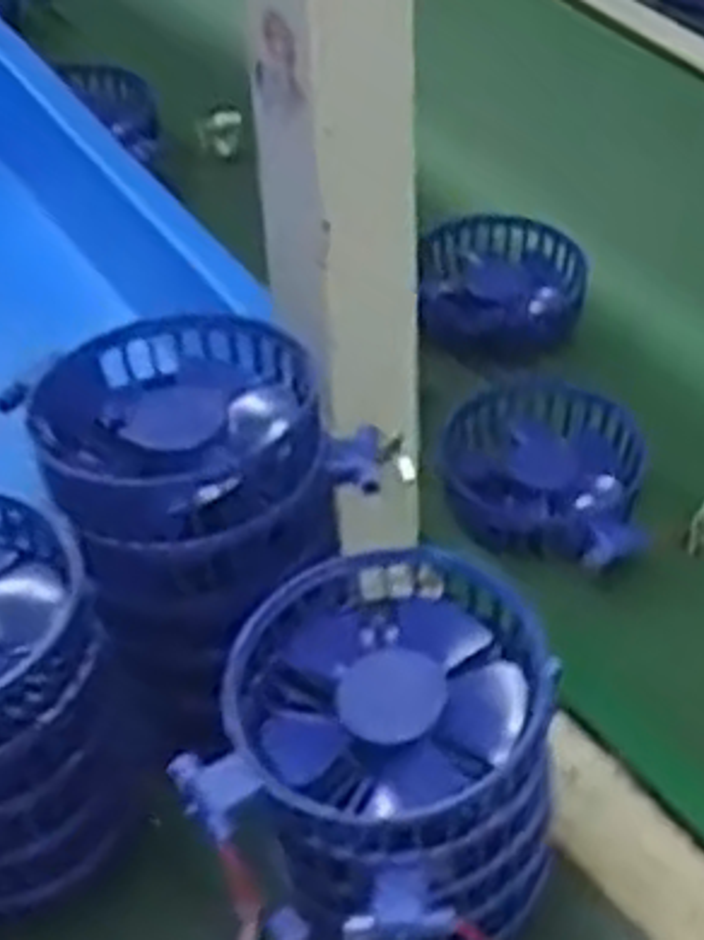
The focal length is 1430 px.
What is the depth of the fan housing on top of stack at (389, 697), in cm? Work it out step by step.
Edges: (220, 697), (556, 697)
Real size ≈ 9.7 cm
Size in pixels = 556 - 220 = 336 px
Distance from the camera = focal length × real size / size in pixels = 1430 × 9.7 / 336 = 41.3 cm
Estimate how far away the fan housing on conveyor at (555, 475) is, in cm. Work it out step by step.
Edges: (438, 468), (646, 468)
Real size ≈ 9.2 cm
Size in pixels = 646 - 438 = 208 px
Distance from the camera = focal length × real size / size in pixels = 1430 × 9.2 / 208 = 63.2 cm
